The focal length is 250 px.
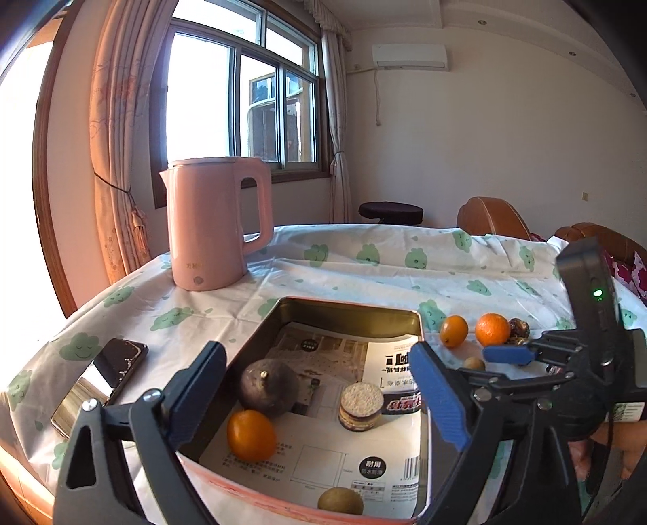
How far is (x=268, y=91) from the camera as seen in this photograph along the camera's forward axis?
58.22 inches

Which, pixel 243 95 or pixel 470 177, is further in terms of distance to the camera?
pixel 470 177

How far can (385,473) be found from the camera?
125 mm

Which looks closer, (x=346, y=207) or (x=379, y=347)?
(x=379, y=347)

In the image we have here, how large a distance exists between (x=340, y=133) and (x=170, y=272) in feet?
7.301

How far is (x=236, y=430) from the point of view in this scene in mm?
133

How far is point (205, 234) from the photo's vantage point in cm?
35.7

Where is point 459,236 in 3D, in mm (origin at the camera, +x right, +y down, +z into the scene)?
(301, -85, 456)

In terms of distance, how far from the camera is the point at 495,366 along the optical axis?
204mm

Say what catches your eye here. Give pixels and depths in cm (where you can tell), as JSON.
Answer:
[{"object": "phone", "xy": [121, 362], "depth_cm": 20.4}, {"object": "dark round fruit", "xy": [269, 388], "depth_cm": 16.2}, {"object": "small jar", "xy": [361, 407], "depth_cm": 15.5}, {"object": "small orange fruit", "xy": [454, 331], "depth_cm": 23.6}, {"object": "pink kettle", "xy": [214, 222], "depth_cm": 36.0}, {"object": "small brown-green fruit", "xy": [341, 501]}]

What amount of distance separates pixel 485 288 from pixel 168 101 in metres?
1.442

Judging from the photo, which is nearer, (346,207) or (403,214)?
(403,214)

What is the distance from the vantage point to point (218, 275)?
1.262 ft

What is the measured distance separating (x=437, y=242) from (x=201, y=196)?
0.434 meters

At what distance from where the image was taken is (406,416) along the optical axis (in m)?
0.170

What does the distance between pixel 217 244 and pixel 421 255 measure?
0.364m

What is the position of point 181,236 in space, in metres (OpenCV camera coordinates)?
(-0.215, -0.064, 0.348)

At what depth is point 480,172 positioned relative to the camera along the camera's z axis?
1.909 metres
